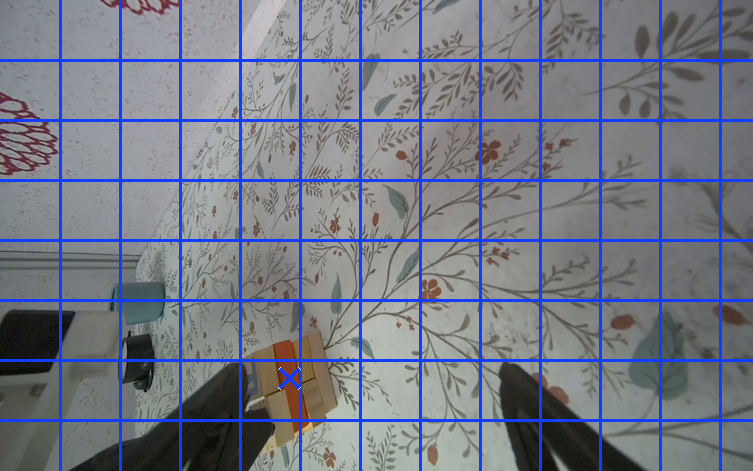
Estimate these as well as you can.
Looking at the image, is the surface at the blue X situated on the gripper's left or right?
left
